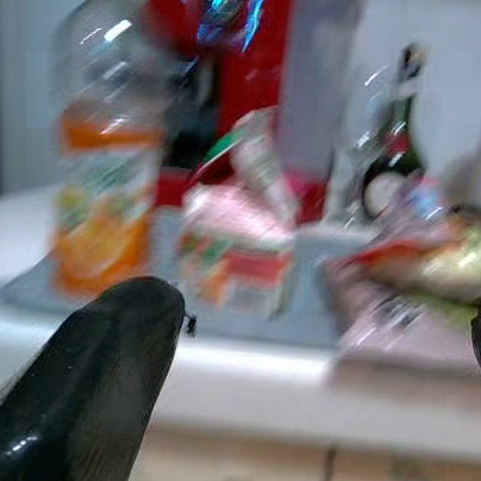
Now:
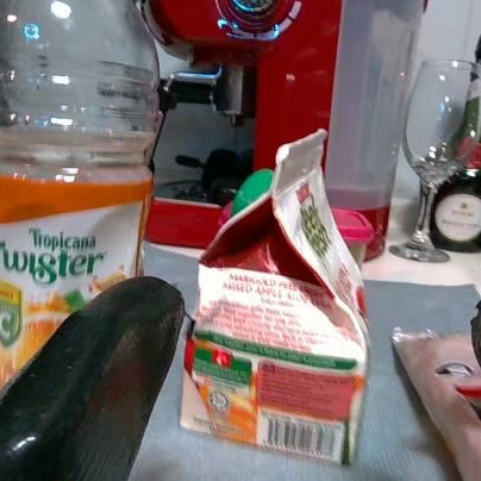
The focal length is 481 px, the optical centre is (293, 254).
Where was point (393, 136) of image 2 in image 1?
[331, 124]
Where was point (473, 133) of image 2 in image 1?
[396, 128]
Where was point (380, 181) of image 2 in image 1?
[321, 159]
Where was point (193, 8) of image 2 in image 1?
[171, 13]
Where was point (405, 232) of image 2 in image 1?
[341, 207]
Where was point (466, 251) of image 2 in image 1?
hidden
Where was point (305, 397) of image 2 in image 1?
[255, 269]
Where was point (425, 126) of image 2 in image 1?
[358, 119]
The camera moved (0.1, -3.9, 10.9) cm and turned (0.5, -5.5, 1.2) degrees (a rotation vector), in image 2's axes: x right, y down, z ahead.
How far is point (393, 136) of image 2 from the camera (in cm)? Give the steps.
Match in image 1: (331, 124)
Lens distortion: small
Without the rotation = (331, 124) rotated by (-0.5, 5.5, -1.2) degrees = (375, 126)
Parallax in x = 375 - 393 = -18 px
Pixels from centre = 375 - 293 = 82 px
Depth = (focal length * move right - pixels from centre * move ahead) / parallax = (481 * 0.1 - 82 * 10.9) / (-18) = (48.1 - 893.8) / (-18) = -845.7 / (-18) = 47.0 cm
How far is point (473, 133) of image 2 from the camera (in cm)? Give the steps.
Match in image 1: (396, 128)
Lens distortion: small
Without the rotation = (396, 128) rotated by (-0.5, 5.5, -1.2) degrees = (442, 127)
Parallax in x = 442 - 473 = -31 px
Pixels from centre = 442 - 293 = 149 px
Depth = (focal length * move right - pixels from centre * move ahead) / parallax = (481 * 0.1 - 149 * 10.9) / (-31) = (48.1 - 1624.1) / (-31) = -1576 / (-31) = 50.8 cm
